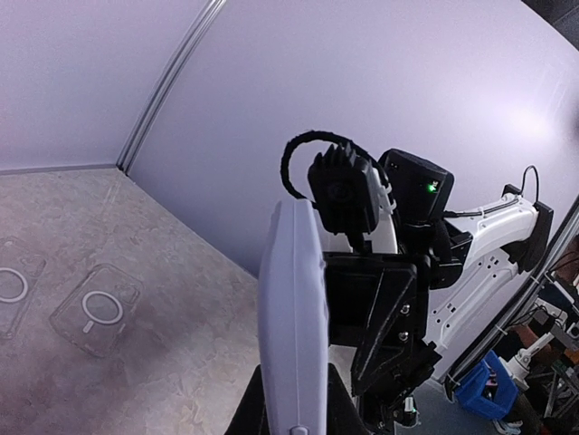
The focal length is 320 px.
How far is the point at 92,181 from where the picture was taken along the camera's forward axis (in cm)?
57.8

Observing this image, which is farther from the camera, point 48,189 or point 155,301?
point 48,189

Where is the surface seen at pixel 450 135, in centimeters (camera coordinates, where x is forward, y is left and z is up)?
(62.0, -34.8, 17.9)

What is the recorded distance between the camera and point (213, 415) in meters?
0.310

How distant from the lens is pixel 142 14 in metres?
0.504

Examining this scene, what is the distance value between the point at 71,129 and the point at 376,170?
62.7cm

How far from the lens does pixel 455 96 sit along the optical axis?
60.2 centimetres

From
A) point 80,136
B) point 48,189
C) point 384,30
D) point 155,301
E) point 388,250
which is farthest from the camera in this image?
point 384,30

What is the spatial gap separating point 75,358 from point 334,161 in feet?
1.044

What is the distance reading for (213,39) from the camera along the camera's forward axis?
26.96 inches

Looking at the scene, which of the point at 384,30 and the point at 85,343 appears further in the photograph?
the point at 384,30

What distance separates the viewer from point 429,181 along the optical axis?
0.252 metres

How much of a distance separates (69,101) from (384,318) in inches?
25.02

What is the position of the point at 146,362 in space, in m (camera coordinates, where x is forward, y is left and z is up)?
(0.320, 0.168, -0.167)

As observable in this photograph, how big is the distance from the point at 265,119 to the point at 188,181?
0.791ft

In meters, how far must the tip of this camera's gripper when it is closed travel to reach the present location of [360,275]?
0.108

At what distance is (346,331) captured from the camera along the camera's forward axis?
7.75 inches

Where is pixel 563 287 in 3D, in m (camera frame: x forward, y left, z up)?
(0.513, -0.601, -0.153)

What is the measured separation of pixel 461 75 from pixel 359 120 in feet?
0.859

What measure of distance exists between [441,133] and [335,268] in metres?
0.557

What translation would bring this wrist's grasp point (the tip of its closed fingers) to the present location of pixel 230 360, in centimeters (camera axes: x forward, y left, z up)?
(31.7, 8.5, -14.7)

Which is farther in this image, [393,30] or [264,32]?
[264,32]

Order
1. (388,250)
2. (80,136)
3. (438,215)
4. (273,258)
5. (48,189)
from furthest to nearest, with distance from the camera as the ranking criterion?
1. (80,136)
2. (48,189)
3. (438,215)
4. (388,250)
5. (273,258)

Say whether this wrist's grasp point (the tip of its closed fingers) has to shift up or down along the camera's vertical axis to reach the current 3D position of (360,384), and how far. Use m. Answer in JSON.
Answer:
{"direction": "down", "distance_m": 0.033}

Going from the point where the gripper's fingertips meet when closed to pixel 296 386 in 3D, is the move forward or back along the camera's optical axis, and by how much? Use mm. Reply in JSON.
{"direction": "back", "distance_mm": 38}

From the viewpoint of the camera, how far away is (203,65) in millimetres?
701

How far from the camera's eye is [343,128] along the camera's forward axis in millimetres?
663
